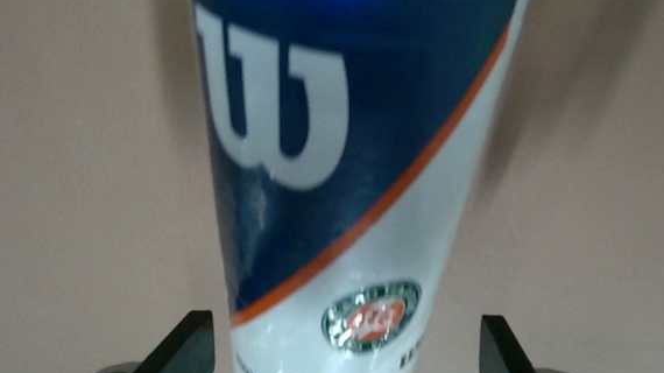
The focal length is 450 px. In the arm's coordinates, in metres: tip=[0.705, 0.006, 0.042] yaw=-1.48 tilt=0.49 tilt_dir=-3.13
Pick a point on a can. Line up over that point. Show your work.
Can: at (358, 13)
Spot straight below the gripper: (348, 340)
Error right in the picture ~ 0.010 m
Error up in the picture ~ 0.122 m
Picture right, in the arm's axes = (cos(yaw), sin(yaw)) = (cos(-1.48), sin(-1.48)) = (0.091, -0.996)
Picture up, in the arm's axes = (-sin(yaw), cos(yaw)) = (0.996, 0.091)
Move = error right * picture right + error up * picture up = 0.010 * (0.091, -0.996) + 0.122 * (0.996, 0.091) = (0.122, 0.001) m
Target = tip + move = (0.705, 0.006) + (0.122, 0.001) = (0.827, 0.007) m
Length of the move = sqrt(0.122**2 + 0.001**2) = 0.122 m
Already lined up (within 0.02 m)? 0.122 >= 0.02, so no
